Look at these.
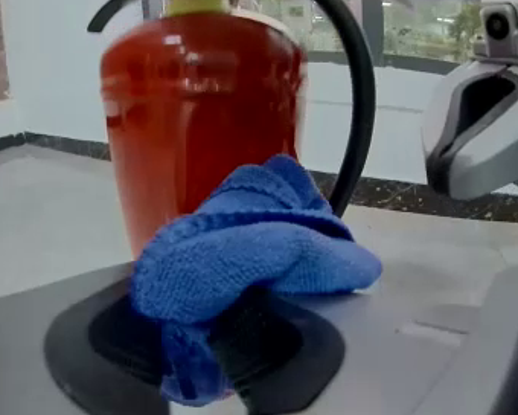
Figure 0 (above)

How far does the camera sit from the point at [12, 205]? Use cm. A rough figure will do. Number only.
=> 52
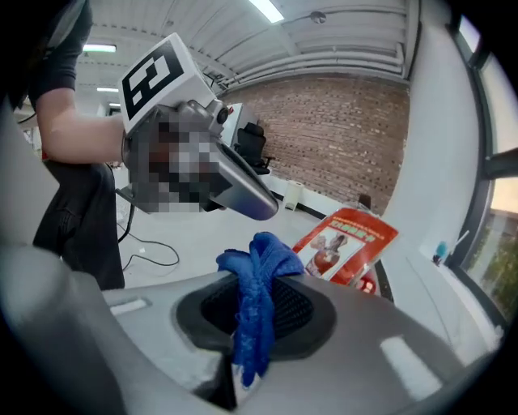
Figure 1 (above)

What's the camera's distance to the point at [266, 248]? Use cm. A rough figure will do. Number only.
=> 10
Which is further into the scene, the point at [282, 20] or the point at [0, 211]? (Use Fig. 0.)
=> point at [282, 20]
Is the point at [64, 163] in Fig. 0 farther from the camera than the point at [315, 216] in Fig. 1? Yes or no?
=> no
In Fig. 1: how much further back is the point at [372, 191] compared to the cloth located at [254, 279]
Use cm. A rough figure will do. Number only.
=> 121
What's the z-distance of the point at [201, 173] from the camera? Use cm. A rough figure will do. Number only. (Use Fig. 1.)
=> 8
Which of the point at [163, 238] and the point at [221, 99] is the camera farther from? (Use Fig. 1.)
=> point at [221, 99]
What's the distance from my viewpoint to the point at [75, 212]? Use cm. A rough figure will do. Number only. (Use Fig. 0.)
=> 56
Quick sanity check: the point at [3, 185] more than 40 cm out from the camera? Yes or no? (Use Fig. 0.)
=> yes
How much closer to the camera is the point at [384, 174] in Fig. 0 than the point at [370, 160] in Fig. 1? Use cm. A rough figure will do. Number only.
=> 59
